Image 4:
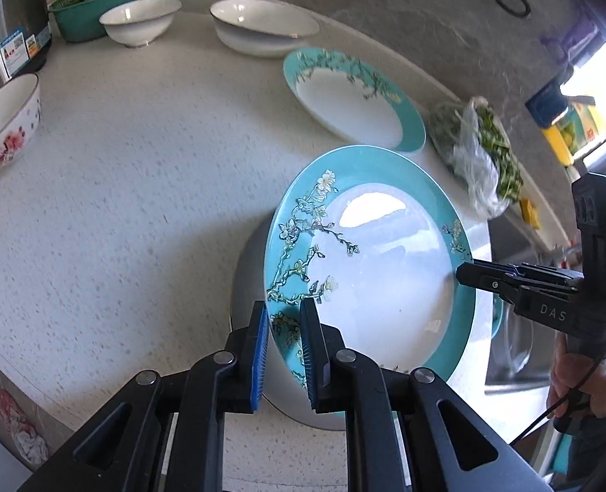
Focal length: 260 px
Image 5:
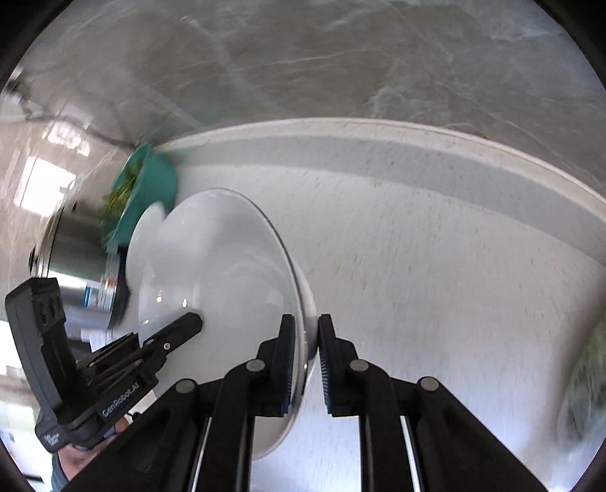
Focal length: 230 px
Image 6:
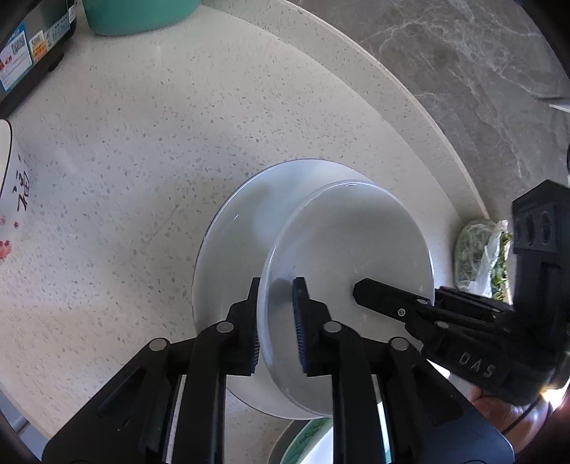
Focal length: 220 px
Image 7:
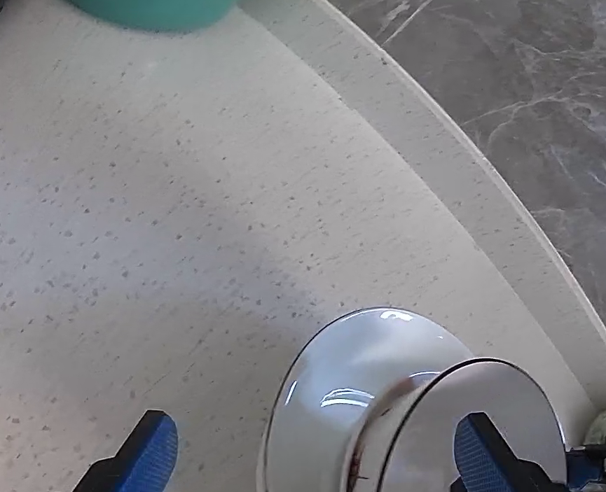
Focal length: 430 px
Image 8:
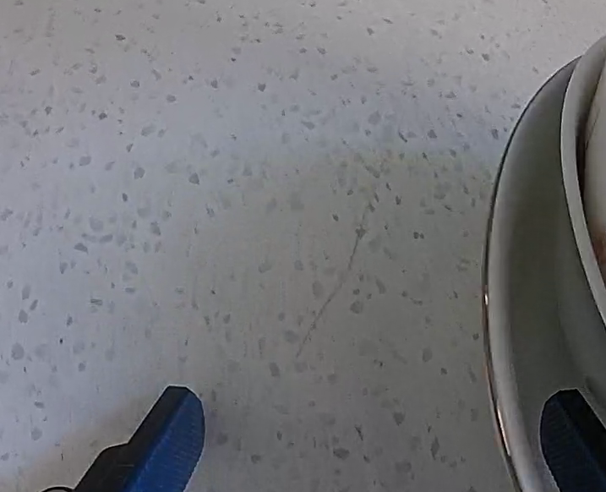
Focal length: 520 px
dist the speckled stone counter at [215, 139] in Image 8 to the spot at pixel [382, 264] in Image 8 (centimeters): 5.9
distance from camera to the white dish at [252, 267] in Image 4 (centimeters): 18.6
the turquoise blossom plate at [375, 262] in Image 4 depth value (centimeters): 16.1
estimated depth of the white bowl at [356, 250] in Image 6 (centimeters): 15.4
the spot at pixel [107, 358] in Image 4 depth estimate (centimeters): 12.5
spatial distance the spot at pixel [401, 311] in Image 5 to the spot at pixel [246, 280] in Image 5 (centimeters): 11.0
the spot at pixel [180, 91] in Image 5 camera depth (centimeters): 19.9
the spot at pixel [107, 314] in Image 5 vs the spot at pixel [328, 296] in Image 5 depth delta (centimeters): 12.8
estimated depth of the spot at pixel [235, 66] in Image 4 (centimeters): 25.7
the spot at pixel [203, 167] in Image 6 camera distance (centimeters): 13.9
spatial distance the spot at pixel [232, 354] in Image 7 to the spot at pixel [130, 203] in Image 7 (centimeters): 9.0
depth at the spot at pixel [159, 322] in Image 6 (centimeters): 11.1
